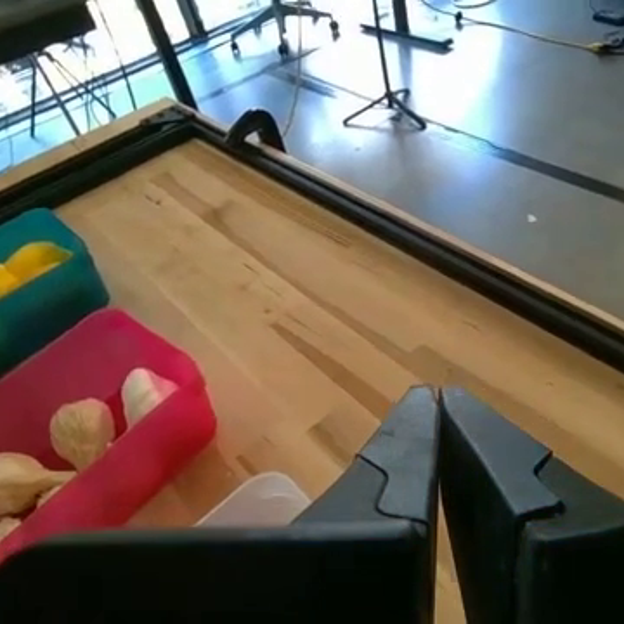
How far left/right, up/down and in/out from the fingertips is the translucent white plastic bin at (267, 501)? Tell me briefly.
About 0.079 meters left, 0.147 meters down and 0.153 meters forward.
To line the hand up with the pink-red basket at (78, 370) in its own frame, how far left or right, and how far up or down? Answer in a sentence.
Aligning the claw with the pink-red basket at (78, 370) in gripper coordinates takes 0.253 meters left and 0.136 meters down.
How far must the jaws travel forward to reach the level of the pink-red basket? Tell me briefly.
0.291 meters from the fingertips.
